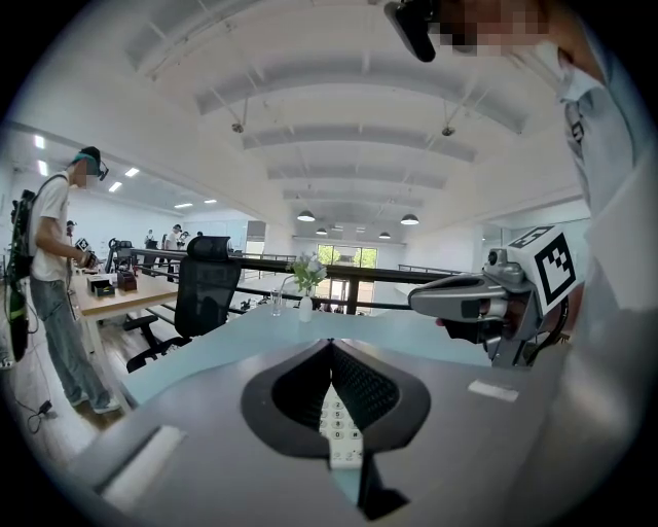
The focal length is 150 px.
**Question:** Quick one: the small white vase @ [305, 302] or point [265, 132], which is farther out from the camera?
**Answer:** point [265, 132]

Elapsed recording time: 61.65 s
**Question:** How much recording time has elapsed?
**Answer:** The elapsed recording time is 61.65 s.

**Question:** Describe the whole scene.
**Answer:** A fisheye view shows a gripper reaching over a pale table, with a white remote-like object with buttons between its jaws. A vase of flowers stands at the back of the table, near an empty black office chair, and a second gripper-like device is at the right. A person wearing headgear and a backpack stands at a wooden desk on the left, in a large white hall with an arched ceiling.

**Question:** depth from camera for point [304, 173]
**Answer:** 416 cm

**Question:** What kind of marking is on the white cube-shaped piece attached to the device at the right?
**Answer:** It has a black-and-white square pattern, like a fiducial marker.

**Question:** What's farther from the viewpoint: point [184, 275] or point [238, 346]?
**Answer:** point [184, 275]

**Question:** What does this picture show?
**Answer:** It shows a gripper's view of a white object with buttons on a pale table, in a large white hall where other people are at work.

